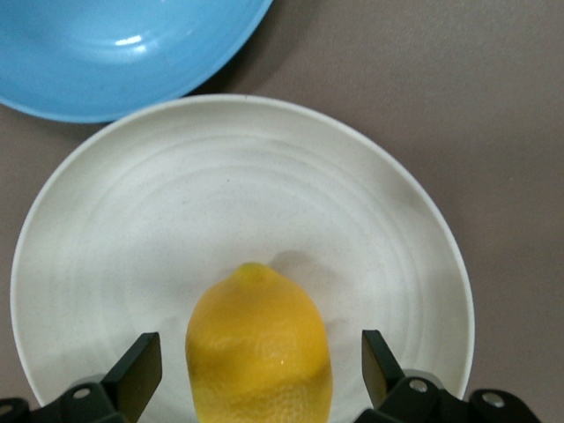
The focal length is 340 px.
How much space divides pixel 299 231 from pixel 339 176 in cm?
3.2

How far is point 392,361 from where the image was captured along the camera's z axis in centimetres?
12.0

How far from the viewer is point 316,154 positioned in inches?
5.88

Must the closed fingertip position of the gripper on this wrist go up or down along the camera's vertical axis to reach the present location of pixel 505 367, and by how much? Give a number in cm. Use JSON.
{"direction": "down", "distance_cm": 2.4}

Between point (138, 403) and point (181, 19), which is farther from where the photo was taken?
point (181, 19)

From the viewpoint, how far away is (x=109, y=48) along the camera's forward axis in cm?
16.7

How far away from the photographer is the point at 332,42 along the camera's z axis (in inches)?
6.34

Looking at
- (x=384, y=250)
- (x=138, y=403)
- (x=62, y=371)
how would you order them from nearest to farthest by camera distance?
1. (x=138, y=403)
2. (x=384, y=250)
3. (x=62, y=371)

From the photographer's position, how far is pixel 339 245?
6.28 inches

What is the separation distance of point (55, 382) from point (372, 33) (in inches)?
9.15

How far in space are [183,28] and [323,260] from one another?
0.13 metres

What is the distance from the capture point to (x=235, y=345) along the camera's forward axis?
129 millimetres

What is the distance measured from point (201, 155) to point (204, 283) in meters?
0.07

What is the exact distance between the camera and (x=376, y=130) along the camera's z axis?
0.17m

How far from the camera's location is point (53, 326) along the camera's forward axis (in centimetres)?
17.2

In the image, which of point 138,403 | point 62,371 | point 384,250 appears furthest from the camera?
point 62,371

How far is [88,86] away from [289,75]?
0.10 metres

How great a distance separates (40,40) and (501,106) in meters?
0.23

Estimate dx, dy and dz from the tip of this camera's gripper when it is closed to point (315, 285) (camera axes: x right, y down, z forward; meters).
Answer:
(0.026, -0.024, 0.003)

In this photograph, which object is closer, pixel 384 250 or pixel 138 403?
pixel 138 403

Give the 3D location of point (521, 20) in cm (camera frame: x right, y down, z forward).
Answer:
(10.6, -8.6, 15.2)

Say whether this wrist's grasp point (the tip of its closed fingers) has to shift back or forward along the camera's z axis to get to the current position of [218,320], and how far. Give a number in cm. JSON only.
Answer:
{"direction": "back", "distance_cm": 2.8}

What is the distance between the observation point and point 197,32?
0.16 metres

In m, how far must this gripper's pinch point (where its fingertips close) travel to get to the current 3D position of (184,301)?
0.05

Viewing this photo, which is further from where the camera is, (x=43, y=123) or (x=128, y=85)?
(x=43, y=123)

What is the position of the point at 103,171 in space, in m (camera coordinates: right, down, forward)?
(-0.085, -0.020, 0.159)

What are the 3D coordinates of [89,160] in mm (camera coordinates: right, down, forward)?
(-88, -23, 152)
